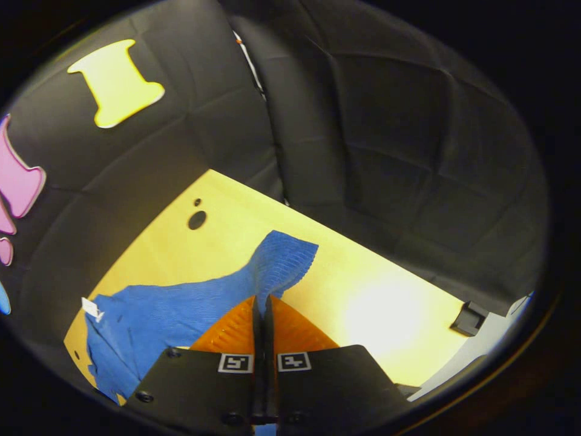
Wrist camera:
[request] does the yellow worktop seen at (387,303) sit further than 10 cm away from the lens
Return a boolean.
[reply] true
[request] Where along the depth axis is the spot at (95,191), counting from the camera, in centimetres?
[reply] 26.5 cm
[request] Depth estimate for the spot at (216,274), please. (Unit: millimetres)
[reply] 317 mm
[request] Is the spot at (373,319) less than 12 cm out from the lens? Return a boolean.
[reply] false
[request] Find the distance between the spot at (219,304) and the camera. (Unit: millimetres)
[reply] 276 mm
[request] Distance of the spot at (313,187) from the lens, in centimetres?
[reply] 79.7 cm
